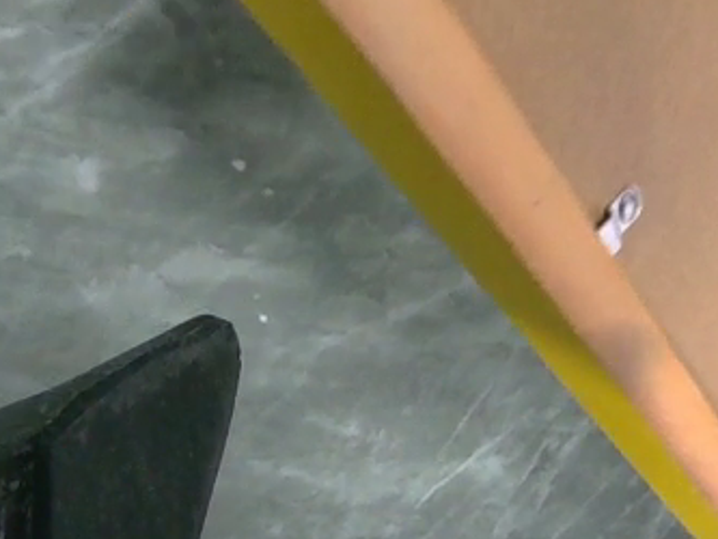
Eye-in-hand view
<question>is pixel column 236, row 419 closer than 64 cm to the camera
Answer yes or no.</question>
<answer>yes</answer>
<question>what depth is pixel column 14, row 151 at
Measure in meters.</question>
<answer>0.212 m</answer>
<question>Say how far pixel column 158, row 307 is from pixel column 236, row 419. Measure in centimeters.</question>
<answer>4.4 cm</answer>
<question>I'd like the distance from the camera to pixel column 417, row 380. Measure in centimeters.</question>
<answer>29.1 cm</answer>
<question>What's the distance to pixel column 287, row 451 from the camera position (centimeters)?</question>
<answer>28.1 cm</answer>
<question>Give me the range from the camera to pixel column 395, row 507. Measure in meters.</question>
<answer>0.311 m</answer>
